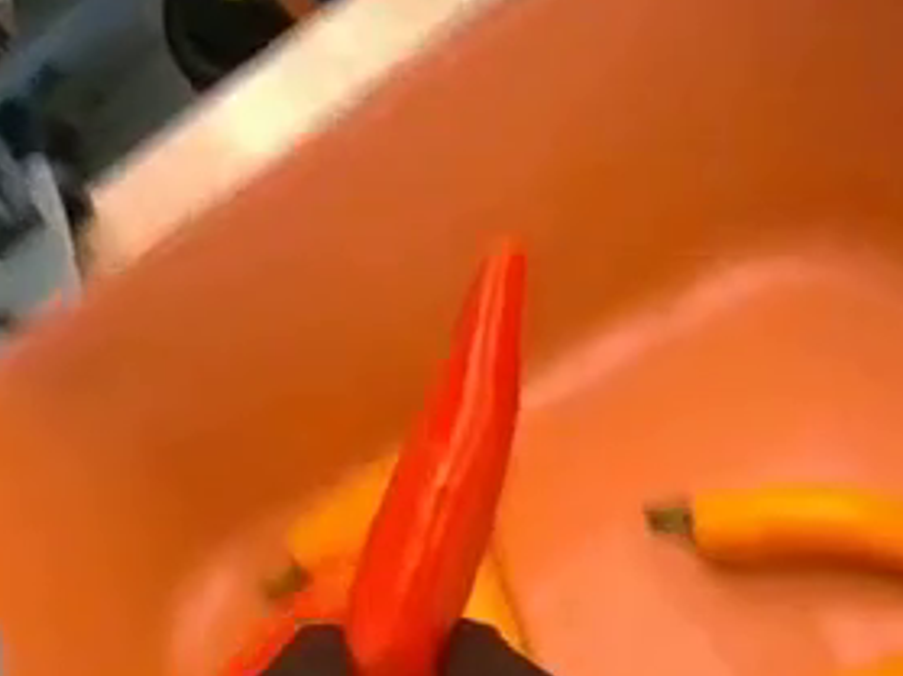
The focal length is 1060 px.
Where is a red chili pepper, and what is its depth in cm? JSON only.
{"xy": [435, 522], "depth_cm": 10.3}
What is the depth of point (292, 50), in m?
0.43
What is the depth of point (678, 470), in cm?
20.9
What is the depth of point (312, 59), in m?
0.42
